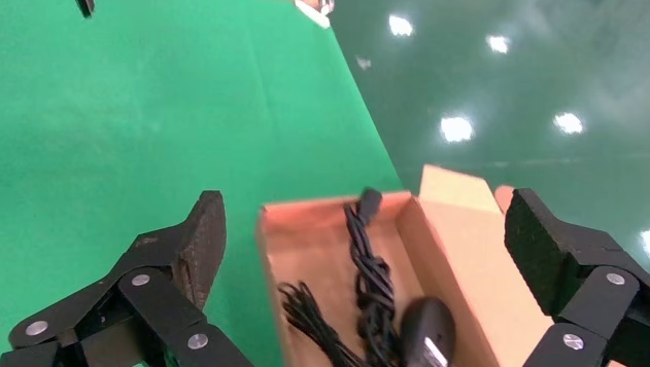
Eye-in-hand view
The spot at pixel (274, 94) or the box wall at pixel (276, 271), farther from camera?
The spot at pixel (274, 94), it's more distant.

camera to the spot at pixel (83, 167) distance pls
Somewhere near 48.1 centimetres.

how far is the box wall at pixel (276, 271) from the spot at pixel (36, 127) in real life
The distance is about 30.7 centimetres.

Which is farther out, the spot at pixel (296, 154) or the spot at pixel (111, 184)?
The spot at pixel (296, 154) is more distant.

